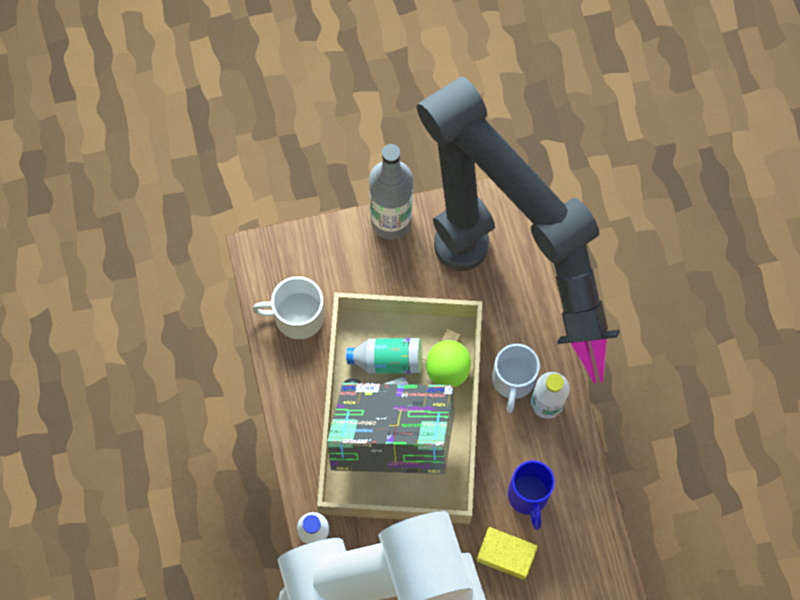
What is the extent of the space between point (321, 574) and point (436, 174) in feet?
5.209

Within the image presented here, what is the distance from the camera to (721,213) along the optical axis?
3.502 meters

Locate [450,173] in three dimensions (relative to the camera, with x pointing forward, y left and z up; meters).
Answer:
(2.470, -0.082, 0.206)

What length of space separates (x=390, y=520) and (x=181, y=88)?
1.414 meters

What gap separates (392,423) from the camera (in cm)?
249.8

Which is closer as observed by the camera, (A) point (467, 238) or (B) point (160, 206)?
(A) point (467, 238)

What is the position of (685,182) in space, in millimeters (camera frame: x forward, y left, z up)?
(3527, -664, 273)

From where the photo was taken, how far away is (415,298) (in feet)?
8.747

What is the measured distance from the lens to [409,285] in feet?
9.033

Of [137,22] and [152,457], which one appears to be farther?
[137,22]

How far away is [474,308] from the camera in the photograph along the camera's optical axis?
268.1cm

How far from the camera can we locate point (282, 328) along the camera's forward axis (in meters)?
2.692

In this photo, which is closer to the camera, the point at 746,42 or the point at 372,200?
the point at 372,200

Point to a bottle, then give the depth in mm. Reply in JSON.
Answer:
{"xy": [391, 195], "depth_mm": 2598}

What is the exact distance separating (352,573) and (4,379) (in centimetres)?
155.5

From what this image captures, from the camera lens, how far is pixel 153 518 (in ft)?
10.712

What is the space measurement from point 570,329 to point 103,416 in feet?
4.235

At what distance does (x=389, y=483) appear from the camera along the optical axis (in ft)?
8.635
